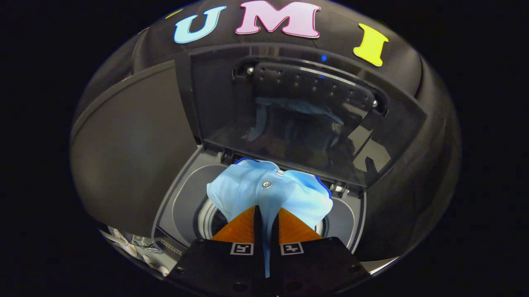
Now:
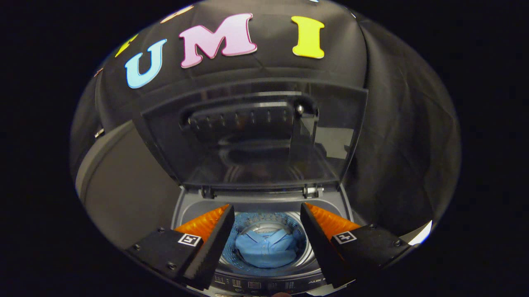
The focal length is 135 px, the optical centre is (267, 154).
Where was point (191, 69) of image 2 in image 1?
[245, 36]
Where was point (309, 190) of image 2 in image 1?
[337, 188]
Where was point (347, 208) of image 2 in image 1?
[362, 218]
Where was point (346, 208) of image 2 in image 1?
[361, 219]
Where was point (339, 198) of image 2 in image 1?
[358, 206]
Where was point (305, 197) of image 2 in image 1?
[331, 194]
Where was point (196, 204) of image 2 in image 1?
[209, 167]
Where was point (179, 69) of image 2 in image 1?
[233, 34]
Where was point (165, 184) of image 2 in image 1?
[181, 140]
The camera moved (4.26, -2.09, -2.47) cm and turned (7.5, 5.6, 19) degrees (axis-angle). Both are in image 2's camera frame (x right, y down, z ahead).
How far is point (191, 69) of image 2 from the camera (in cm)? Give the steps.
Same point in image 1: (245, 36)
Lens distortion: too large to triangulate
Estimated depth ≈ 42.7 cm
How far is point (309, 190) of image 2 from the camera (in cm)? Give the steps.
Same point in image 1: (337, 188)
Lens distortion: too large to triangulate
Estimated depth ≈ 23.8 cm
